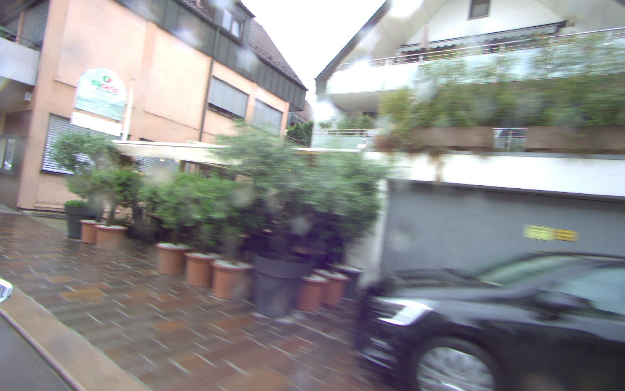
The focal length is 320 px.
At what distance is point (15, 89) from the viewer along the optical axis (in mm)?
10619

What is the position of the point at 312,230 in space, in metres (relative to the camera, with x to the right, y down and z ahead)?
(-0.01, 0.35, 4.45)

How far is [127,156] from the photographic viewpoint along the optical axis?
25.7 ft

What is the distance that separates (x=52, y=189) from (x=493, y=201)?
1225cm

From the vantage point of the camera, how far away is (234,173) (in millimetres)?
3690

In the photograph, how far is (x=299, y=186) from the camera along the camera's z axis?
12.0 feet

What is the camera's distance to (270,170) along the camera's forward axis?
12.5 ft

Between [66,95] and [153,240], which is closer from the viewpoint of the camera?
[153,240]

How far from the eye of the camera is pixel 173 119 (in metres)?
13.2

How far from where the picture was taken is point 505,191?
209 inches

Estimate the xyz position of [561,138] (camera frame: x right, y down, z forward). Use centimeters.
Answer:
(376, -96, 489)

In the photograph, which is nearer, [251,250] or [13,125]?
[251,250]

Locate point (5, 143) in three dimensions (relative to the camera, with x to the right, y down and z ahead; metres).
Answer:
(-10.59, -2.01, 11.03)

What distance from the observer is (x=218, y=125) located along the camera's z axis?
49.5 feet

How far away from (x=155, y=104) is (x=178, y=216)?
9607 millimetres

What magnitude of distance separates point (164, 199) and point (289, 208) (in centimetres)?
185

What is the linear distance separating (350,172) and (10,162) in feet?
40.6

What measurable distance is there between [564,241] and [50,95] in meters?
13.0

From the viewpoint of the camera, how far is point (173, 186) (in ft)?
15.9

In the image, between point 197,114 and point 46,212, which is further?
point 197,114

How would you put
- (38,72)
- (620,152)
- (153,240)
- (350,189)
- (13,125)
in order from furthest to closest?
(13,125) → (38,72) → (153,240) → (620,152) → (350,189)

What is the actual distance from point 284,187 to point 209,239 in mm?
1951

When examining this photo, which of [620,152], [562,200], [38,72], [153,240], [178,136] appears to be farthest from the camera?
[178,136]
